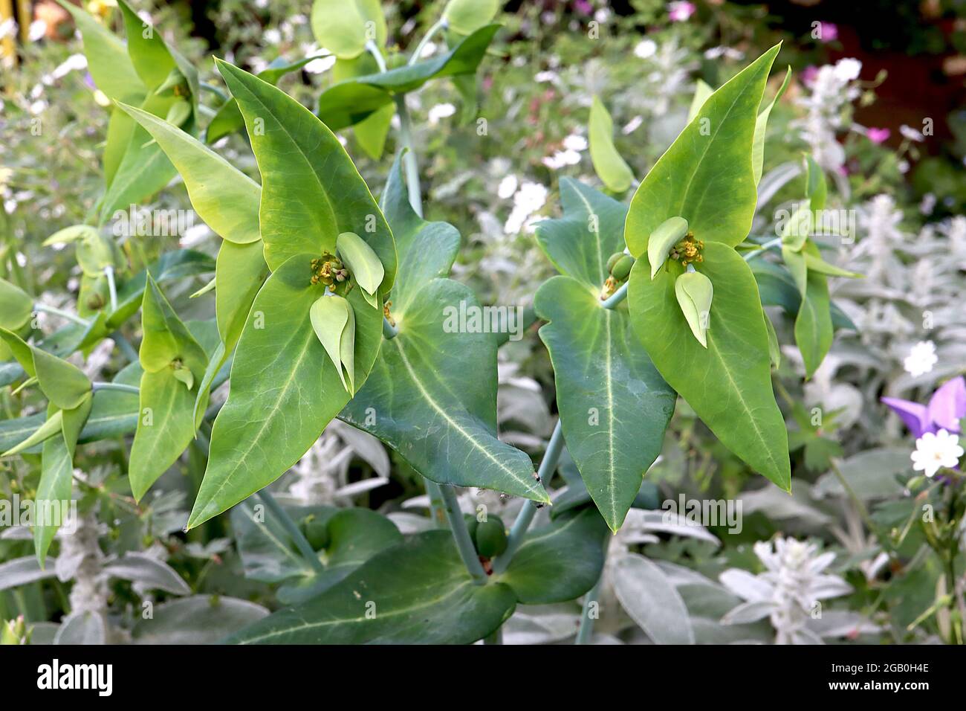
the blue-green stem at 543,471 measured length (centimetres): 9.8
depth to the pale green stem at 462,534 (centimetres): 37.0
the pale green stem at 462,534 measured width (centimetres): 0.5
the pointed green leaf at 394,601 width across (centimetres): 2.8
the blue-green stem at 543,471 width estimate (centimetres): 0.5
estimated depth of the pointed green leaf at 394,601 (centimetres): 37.2
